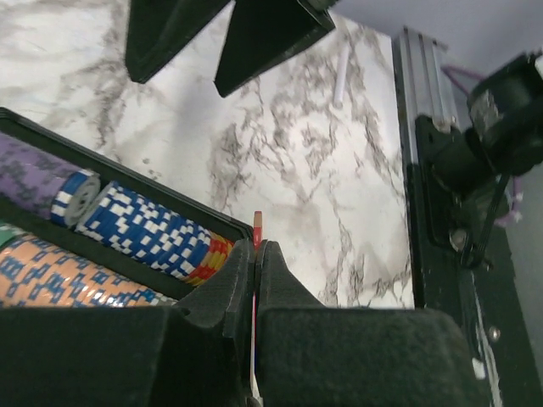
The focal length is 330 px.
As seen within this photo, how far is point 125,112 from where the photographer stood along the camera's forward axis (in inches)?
12.32

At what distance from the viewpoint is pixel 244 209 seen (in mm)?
305

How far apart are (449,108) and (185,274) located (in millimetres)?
475

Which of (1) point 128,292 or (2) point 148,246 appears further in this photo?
(2) point 148,246

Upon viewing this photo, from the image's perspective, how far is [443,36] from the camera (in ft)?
1.848

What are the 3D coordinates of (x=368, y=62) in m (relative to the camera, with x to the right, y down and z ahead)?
(0.140, -0.215, 0.489)

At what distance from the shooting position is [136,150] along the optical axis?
297 millimetres

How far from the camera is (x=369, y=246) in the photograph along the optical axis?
332 millimetres

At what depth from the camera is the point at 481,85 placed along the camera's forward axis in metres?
0.321

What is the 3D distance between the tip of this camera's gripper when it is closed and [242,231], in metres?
0.088

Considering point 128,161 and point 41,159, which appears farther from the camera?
point 128,161

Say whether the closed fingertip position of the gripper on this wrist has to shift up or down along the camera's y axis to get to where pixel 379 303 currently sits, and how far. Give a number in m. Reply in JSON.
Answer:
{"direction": "down", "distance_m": 0.070}

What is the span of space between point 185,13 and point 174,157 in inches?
6.96

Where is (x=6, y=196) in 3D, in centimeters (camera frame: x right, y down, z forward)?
(-15.6, -0.7, 19.1)

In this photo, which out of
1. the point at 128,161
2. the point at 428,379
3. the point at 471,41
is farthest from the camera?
the point at 471,41

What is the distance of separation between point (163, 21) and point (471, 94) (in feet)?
1.018

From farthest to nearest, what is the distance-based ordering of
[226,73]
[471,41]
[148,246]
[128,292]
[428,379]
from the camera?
[471,41] → [226,73] → [148,246] → [128,292] → [428,379]

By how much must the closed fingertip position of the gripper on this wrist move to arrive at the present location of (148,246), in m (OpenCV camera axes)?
(-0.069, 0.005, 0.052)

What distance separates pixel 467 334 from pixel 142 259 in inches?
12.09

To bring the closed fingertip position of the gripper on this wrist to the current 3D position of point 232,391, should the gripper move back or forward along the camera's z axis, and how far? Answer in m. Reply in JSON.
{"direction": "back", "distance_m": 0.078}

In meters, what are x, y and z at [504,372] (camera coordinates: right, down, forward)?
(0.216, 0.155, 0.309)

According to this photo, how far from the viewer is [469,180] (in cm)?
36.9

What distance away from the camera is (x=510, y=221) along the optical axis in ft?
1.361

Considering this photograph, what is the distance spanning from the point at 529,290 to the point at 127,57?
0.447m

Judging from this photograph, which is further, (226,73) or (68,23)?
(68,23)

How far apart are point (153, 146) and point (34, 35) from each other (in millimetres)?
166

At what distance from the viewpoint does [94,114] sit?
30.1 centimetres
